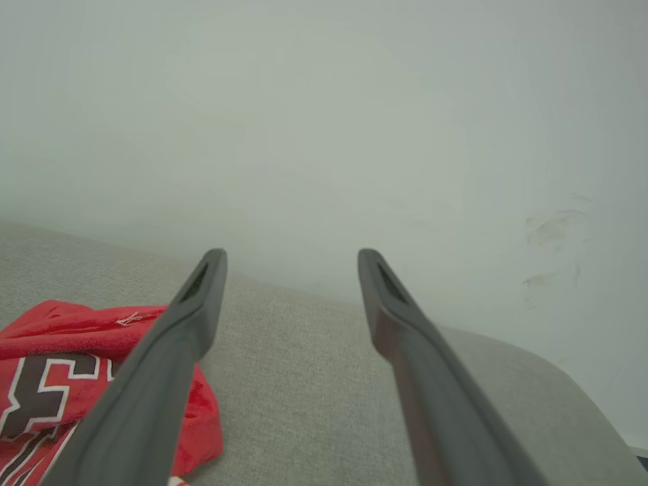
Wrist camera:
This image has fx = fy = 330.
[INFO] pixel (x=441, y=191) depth from viewpoint (mm): 538
[INFO] pixel (x=119, y=38) or pixel (x=192, y=302) farther away: pixel (x=119, y=38)
[INFO] farther one between pixel (x=572, y=131) and pixel (x=117, y=320): pixel (x=572, y=131)
[INFO] real distance pixel (x=636, y=224) to pixel (x=119, y=38) (mm): 862
[INFO] pixel (x=636, y=224) depth estimate (mm): 539
[INFO] pixel (x=323, y=31) distance from viewpoint (mm): 458
